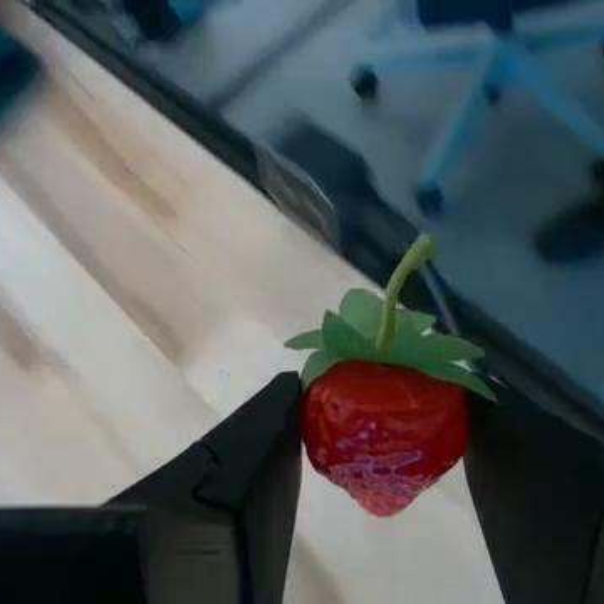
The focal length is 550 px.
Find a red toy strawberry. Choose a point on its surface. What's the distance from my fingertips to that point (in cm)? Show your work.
Where the fingertips would meet: at (391, 402), depth ~ 11.0 cm
Red toy strawberry: at (388, 378), depth ~ 9.5 cm
Ahead = object depth - fingertip depth = 9.5 - 11.0 = -1.5 cm
Right of the fingertips ~ -0.2 cm
Down from the fingertips ~ -0.7 cm
Straight-line distance = sqrt(ahead**2 + right**2 + down**2) = sqrt((-1.5)**2 + (-0.2)**2 + (-0.7)**2) = 1.7 cm
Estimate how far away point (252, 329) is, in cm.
26.2
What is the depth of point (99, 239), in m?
0.292
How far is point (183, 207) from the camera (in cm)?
29.2
